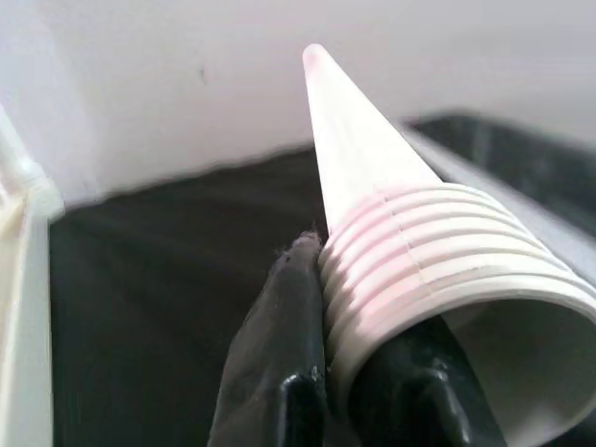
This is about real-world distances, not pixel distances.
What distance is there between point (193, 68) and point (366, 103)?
13.71 inches

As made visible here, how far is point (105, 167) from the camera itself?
466mm

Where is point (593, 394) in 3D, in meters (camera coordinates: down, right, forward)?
(0.029, 0.050, 0.065)

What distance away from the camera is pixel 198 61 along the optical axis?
1.433 feet

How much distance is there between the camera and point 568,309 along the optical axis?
6.7 cm

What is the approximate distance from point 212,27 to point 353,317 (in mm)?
443

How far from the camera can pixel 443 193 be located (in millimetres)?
75

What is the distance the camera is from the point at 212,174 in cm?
43.8

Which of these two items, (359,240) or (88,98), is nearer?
(359,240)

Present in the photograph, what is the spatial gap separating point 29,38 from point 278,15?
0.892 feet

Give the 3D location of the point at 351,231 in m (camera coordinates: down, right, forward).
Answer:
(0.001, 0.011, 0.077)

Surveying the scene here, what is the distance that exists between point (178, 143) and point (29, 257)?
9.21 inches

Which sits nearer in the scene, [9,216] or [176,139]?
[9,216]

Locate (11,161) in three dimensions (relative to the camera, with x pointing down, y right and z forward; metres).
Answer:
(-0.070, -0.320, 0.426)

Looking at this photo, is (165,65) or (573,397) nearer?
(573,397)

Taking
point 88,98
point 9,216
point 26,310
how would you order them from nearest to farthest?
point 26,310 < point 9,216 < point 88,98

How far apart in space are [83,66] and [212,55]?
14.6cm

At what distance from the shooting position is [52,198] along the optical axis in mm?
424

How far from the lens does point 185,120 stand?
1.500 feet

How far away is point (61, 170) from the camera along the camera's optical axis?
18.25 inches

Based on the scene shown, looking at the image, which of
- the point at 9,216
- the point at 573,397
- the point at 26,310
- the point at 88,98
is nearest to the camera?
the point at 573,397

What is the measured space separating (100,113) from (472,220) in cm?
47.8

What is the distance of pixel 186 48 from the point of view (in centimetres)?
43.1
